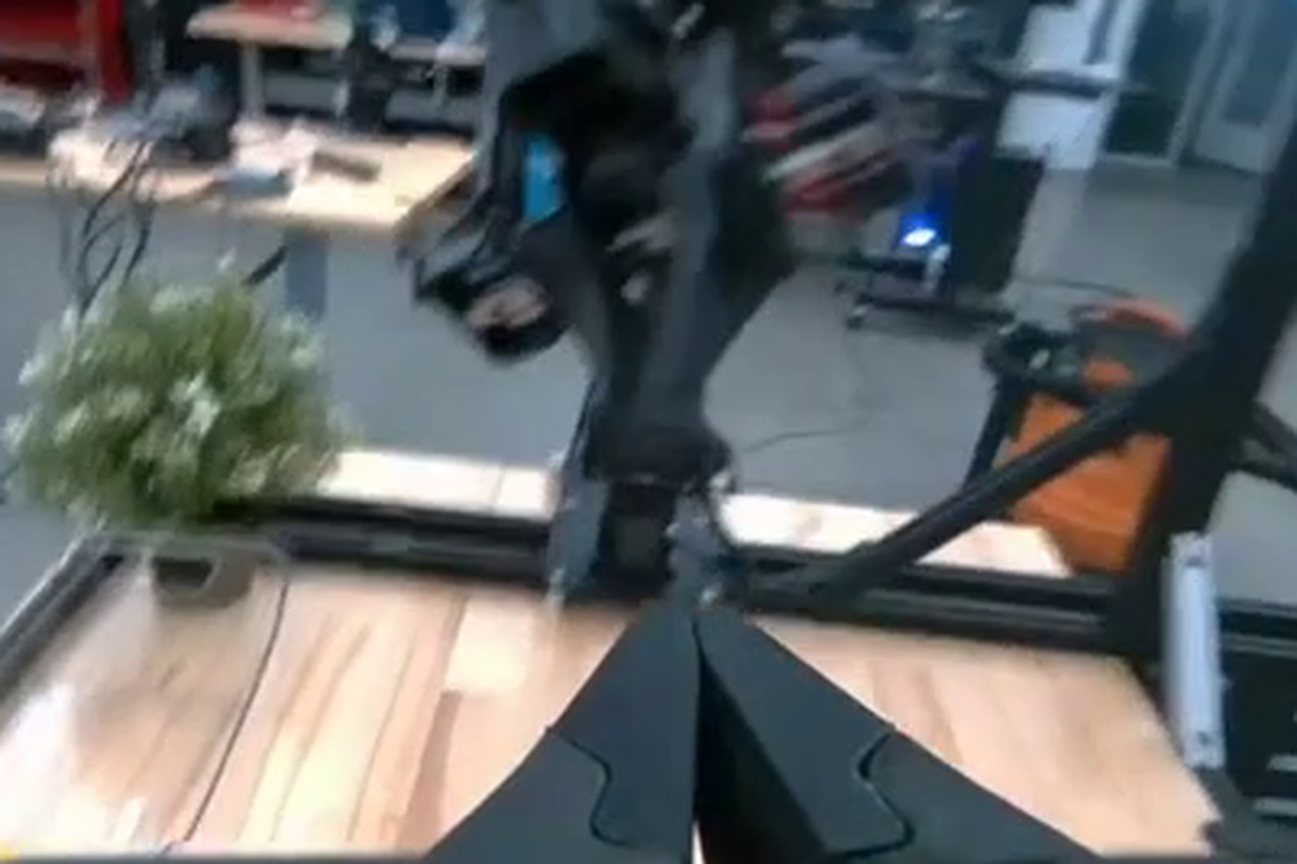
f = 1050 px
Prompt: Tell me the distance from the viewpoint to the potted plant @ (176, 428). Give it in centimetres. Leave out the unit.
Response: 59.6

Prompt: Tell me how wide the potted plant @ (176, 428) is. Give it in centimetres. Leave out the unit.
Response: 18.0

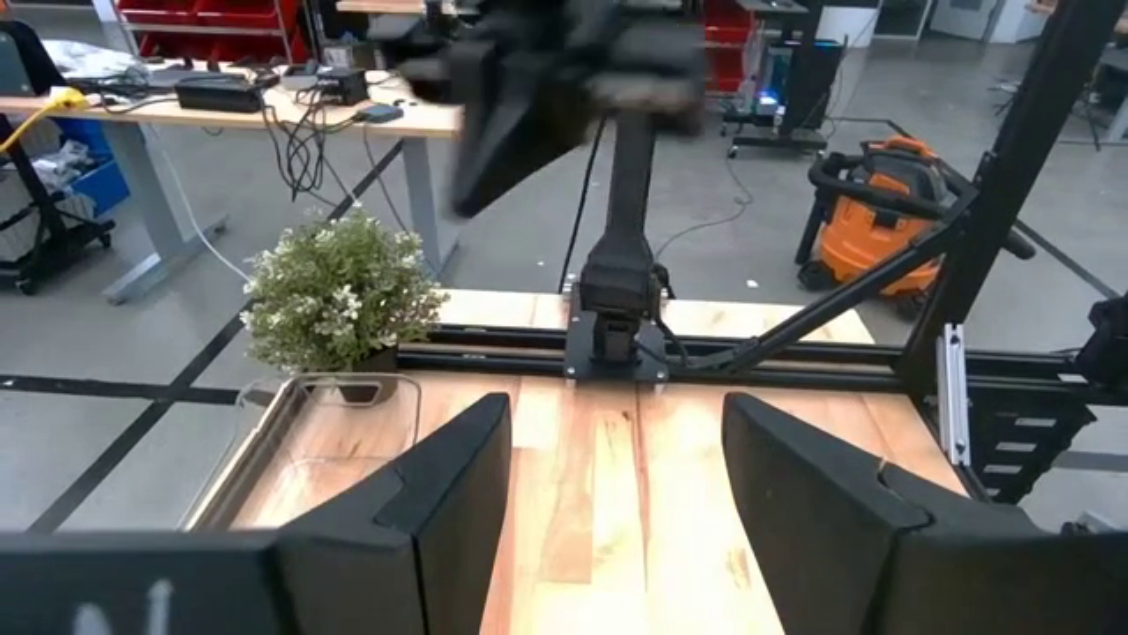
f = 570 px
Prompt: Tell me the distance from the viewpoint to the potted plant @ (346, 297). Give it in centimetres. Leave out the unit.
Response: 53.8

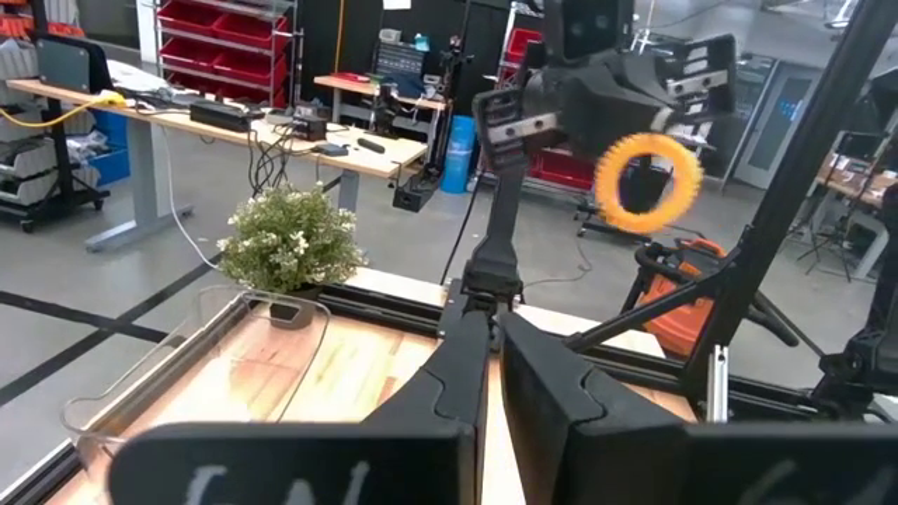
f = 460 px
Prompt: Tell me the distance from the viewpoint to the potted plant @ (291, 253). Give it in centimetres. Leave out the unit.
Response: 60.9

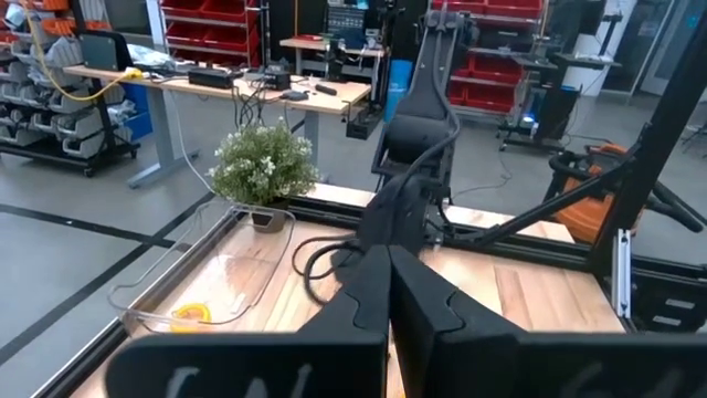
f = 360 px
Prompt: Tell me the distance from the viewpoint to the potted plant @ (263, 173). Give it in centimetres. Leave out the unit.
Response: 62.1

